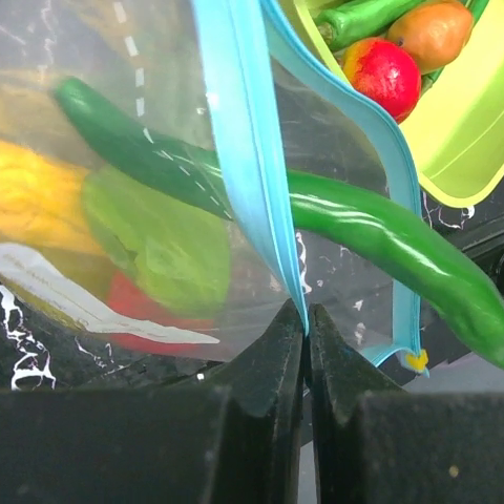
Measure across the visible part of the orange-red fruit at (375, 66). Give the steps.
True size ≈ 6.8 cm
Opposite edges: (350, 46), (417, 99)
Size in the image = √((417 - 350)² + (99 - 46)²) = 85 px
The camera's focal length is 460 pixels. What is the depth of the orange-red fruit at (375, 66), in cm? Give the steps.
Depth = focal length · true size / size in the image = 460 · 6.8 / 85 = 36.8 cm
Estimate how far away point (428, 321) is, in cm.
51.8
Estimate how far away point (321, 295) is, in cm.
43.7
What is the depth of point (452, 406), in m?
0.032
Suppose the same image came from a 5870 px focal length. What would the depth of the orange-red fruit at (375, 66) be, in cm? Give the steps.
Depth = focal length · true size / size in the image = 5870 · 6.8 / 85 = 469.6 cm
